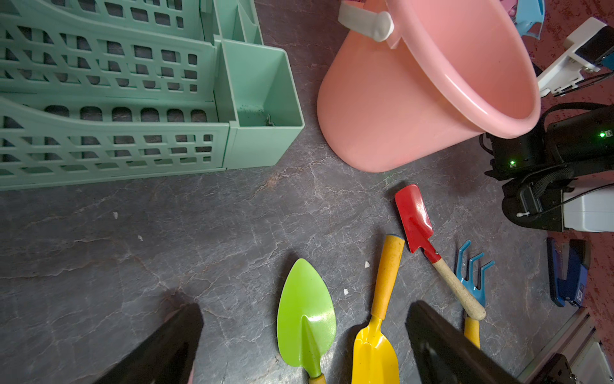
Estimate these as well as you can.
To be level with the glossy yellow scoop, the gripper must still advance 3.3 in.
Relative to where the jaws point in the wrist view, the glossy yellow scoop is 8.1 in down.
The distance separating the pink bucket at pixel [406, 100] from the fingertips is 7.3 in.
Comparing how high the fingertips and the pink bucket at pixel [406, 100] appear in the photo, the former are lower.
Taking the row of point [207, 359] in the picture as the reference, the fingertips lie above it.
